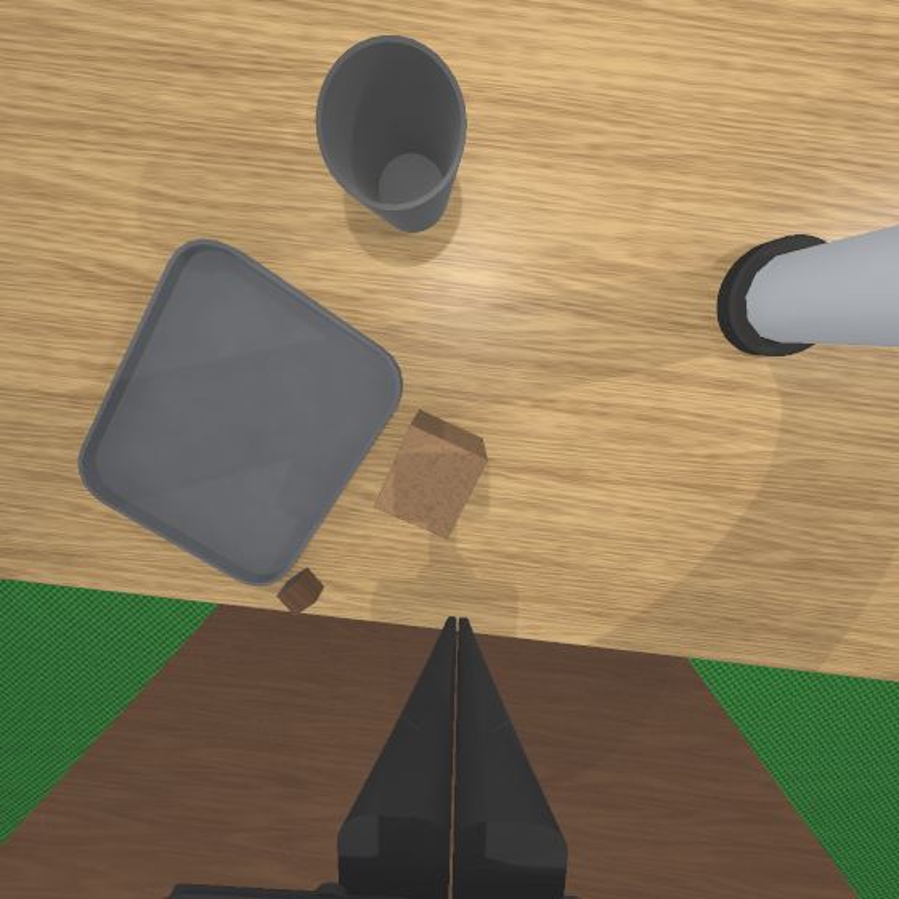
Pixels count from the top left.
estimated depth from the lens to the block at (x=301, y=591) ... 40 cm
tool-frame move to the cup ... 5 cm left, 24 cm up, 21 cm forward
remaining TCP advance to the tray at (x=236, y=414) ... 25 cm
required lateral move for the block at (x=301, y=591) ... left
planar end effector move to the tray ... 20 cm left, 4 cm up
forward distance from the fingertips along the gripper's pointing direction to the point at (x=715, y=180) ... 25 cm
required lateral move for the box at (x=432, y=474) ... left
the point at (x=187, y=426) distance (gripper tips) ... 35 cm
